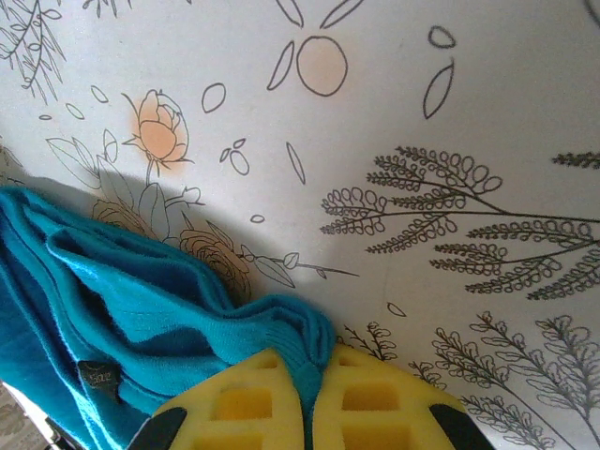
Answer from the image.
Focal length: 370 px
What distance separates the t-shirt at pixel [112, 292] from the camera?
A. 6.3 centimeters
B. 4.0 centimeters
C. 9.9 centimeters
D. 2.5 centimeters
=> C.
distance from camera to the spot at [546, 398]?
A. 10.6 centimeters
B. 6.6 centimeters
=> B.
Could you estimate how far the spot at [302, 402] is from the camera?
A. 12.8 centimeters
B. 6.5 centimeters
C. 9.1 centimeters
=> B.
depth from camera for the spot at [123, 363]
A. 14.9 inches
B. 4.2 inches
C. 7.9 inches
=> B.
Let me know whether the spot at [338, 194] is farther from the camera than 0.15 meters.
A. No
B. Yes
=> A.
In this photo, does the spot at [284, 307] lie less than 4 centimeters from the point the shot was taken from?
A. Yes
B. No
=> B.
